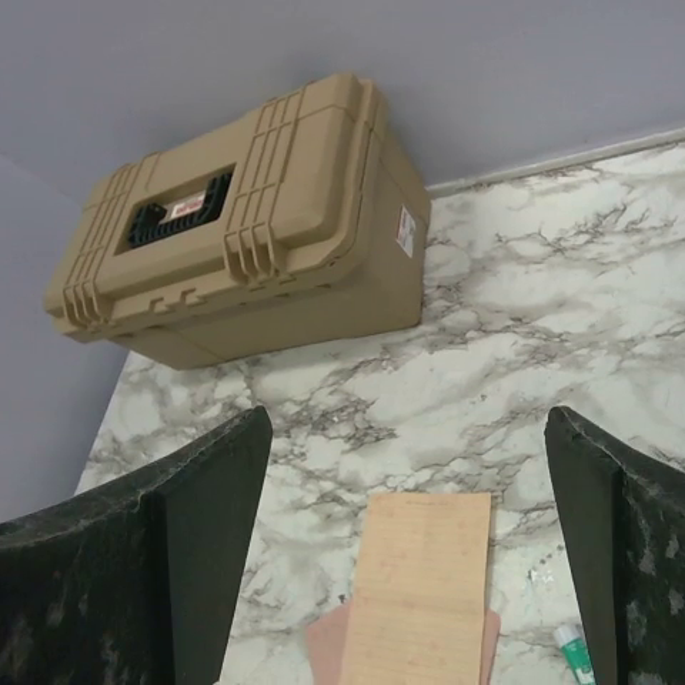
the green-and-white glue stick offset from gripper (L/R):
11.8 cm right.
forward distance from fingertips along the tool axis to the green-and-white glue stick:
2.6 cm.
